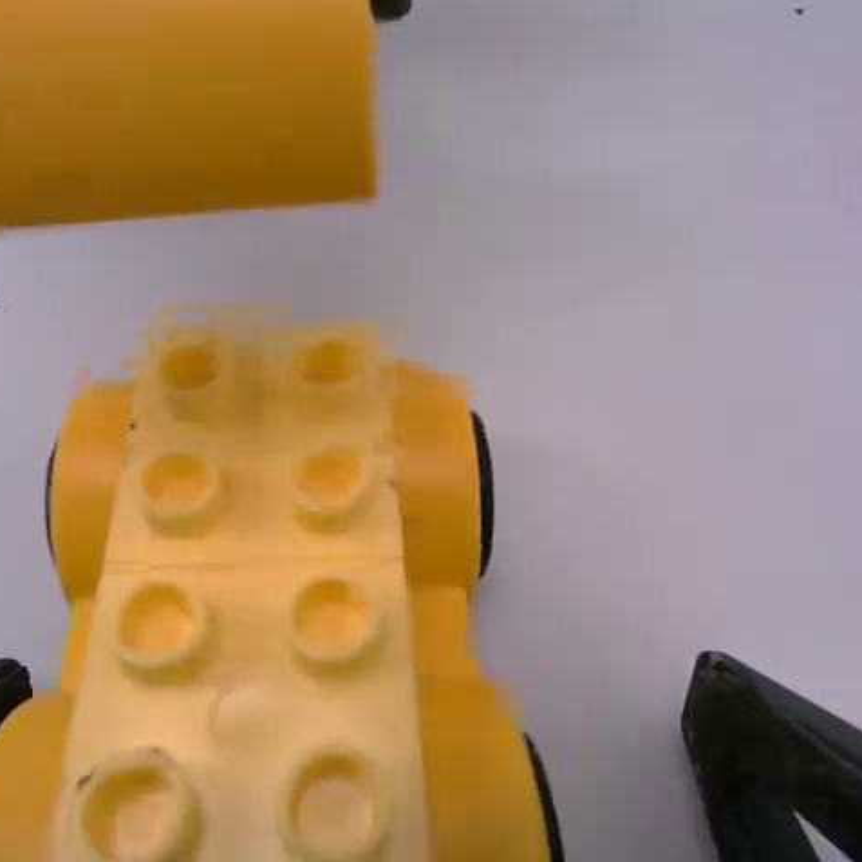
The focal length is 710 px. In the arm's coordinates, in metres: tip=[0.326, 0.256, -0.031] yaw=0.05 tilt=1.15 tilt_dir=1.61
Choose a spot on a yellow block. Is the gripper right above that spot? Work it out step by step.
Yellow block: at (51, 107)
Where the gripper would land: (357, 696)
Gap right in the picture ~ -0.021 m
Gap up in the picture ~ 0.013 m
Picture right, in the arm's axes = (cos(yaw), sin(yaw)) = (cos(0.05), sin(0.05)) = (0.999, 0.050)
Picture up, in the arm's axes = (-sin(yaw), cos(yaw)) = (-0.050, 0.999)
Move = gap right * picture right + gap up * picture up = -0.021 * (0.999, 0.050) + 0.013 * (-0.050, 0.999) = (-0.022, 0.012) m
Goal = tip + move = (0.326, 0.256) + (-0.022, 0.012) = (0.304, 0.268) m
Distance to move = sqrt((-0.022)**2 + 0.012**2) = 0.025 m
Lined up (within 0.02 m)? 0.025 >= 0.02, so no
